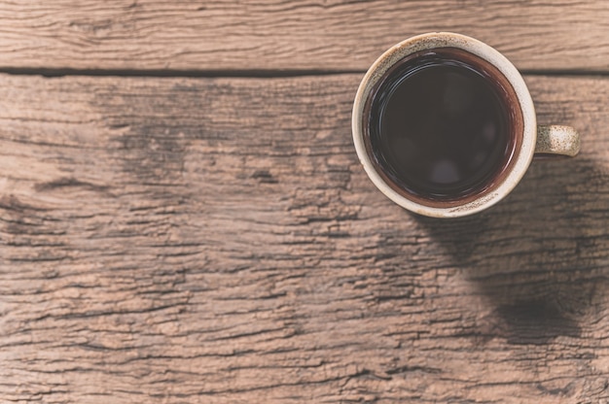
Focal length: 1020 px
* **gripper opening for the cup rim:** 3in
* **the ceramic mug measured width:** 3in
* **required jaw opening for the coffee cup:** 3in
